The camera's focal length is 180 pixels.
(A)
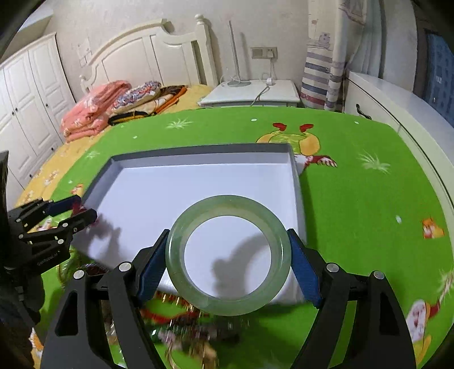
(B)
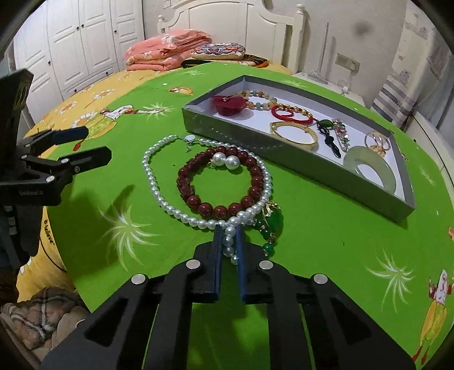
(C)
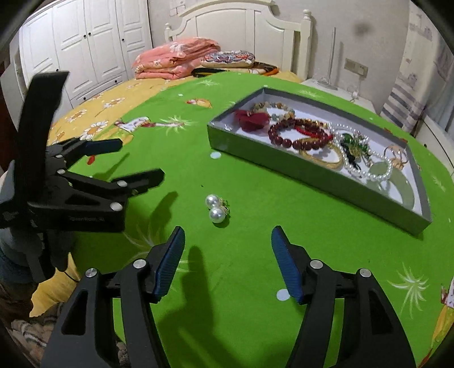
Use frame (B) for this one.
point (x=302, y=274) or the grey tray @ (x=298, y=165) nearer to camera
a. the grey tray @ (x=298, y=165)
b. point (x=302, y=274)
b
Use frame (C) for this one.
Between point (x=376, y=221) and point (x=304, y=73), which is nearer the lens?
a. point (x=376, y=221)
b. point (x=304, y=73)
a
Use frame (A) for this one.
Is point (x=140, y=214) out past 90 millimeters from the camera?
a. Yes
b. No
a
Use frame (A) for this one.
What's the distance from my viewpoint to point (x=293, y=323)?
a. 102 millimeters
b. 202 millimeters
a
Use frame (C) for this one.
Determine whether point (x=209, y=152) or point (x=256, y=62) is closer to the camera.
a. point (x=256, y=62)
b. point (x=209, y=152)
b
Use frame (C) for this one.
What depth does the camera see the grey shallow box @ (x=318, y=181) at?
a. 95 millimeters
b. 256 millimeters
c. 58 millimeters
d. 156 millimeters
d
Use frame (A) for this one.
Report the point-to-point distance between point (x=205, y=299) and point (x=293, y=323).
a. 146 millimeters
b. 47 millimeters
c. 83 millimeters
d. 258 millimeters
c
